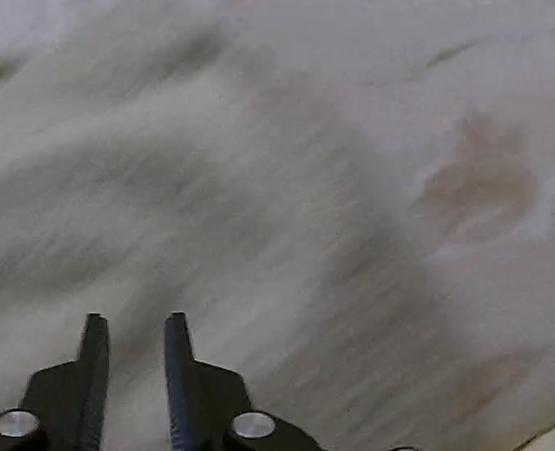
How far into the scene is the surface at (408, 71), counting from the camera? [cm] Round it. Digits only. 24
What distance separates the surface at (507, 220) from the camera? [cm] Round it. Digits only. 20
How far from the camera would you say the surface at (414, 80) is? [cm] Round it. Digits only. 23
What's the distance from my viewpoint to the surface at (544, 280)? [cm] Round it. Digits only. 19
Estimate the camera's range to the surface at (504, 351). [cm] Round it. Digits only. 18
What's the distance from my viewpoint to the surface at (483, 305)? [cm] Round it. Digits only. 18
